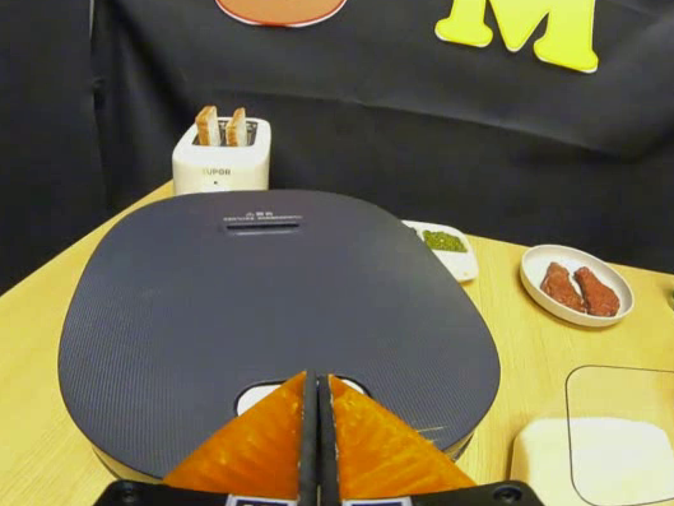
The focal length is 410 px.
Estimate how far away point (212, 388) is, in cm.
15.6
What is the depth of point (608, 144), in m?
0.65
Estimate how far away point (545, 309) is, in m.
0.47
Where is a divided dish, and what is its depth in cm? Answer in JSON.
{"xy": [445, 245], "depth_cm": 58.0}
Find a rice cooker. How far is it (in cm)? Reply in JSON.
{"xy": [273, 318], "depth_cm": 19.5}
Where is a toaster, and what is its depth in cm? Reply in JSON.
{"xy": [221, 154], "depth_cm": 46.7}
